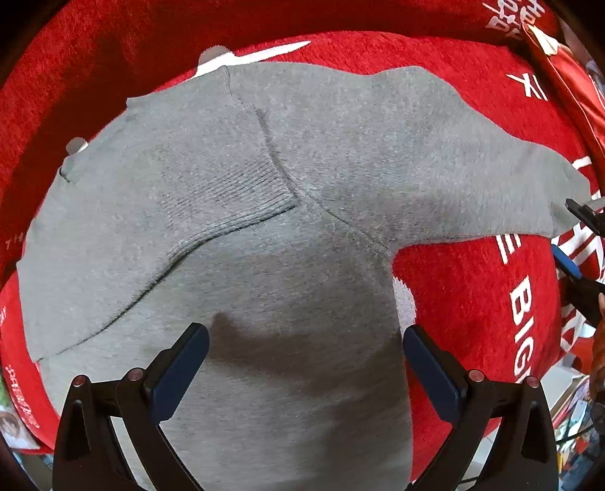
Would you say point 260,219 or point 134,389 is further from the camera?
point 260,219

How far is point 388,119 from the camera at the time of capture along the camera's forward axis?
0.434 feet

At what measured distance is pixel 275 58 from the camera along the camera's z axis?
0.511ft

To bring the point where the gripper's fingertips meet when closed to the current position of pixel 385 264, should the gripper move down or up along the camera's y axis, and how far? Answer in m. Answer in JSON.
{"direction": "up", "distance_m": 0.030}

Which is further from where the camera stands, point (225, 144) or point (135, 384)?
point (225, 144)

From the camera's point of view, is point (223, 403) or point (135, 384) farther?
point (223, 403)

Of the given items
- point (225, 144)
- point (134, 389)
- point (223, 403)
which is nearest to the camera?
point (134, 389)

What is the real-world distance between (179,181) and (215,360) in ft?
0.377

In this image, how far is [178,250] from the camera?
0.404 ft

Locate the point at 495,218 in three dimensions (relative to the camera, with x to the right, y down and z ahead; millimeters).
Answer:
(135, -27, 123)

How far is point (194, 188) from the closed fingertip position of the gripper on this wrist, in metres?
0.103

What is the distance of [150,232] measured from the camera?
0.128 meters

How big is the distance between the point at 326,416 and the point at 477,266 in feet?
0.443

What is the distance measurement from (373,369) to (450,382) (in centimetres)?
5.9

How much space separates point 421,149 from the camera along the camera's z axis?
0.129 m

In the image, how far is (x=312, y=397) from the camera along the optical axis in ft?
0.369

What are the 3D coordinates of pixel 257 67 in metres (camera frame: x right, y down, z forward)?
(-0.039, -0.158, 0.145)

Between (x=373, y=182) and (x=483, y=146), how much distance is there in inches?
4.47

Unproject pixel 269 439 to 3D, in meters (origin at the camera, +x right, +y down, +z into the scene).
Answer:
(-0.021, 0.111, 0.108)

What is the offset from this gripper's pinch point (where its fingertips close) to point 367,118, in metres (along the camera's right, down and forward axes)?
(0.043, -0.127, 0.003)

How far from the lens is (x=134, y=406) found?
4.5 cm

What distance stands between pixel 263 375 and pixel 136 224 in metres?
0.129

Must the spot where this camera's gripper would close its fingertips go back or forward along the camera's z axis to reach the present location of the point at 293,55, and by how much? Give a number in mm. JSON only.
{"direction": "forward", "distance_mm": 25}

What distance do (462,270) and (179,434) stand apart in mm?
220

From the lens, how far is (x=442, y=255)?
126 millimetres

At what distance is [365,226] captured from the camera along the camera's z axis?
0.124 metres

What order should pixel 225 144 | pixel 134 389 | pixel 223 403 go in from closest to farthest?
pixel 134 389, pixel 223 403, pixel 225 144
